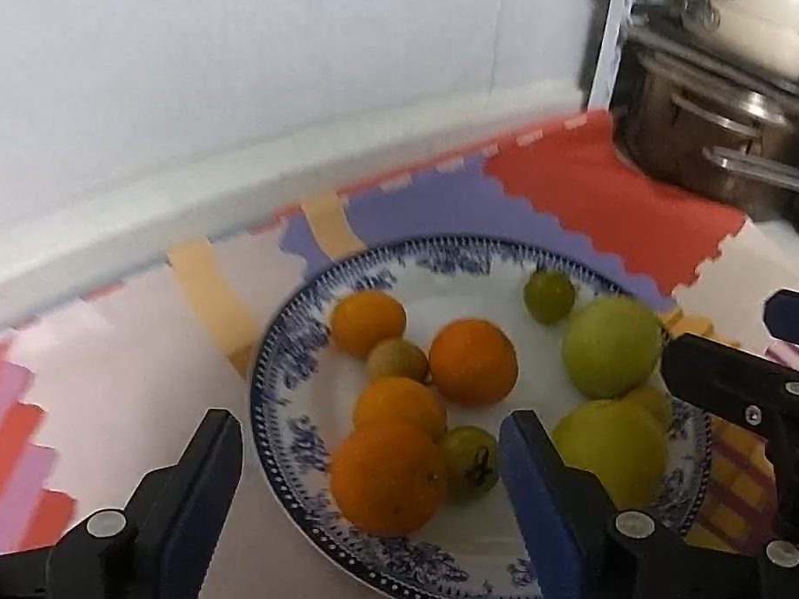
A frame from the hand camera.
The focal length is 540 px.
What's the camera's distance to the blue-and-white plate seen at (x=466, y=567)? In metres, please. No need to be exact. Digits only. 0.17
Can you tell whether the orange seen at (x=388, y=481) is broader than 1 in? Yes
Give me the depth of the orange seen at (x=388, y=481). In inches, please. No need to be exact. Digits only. 7
